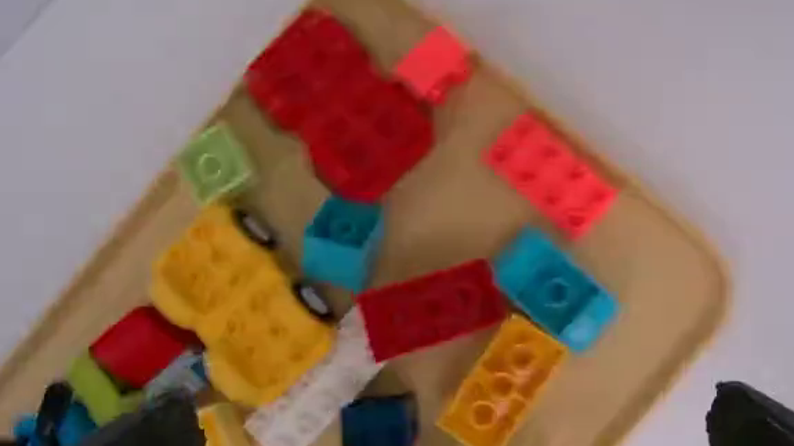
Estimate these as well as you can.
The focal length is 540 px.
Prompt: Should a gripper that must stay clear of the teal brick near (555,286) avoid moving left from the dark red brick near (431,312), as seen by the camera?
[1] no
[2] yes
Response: [1] no

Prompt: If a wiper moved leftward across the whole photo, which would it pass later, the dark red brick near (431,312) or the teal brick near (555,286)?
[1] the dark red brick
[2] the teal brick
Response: [1] the dark red brick

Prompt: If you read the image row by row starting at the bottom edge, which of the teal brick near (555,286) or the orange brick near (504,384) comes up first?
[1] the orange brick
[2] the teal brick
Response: [1] the orange brick

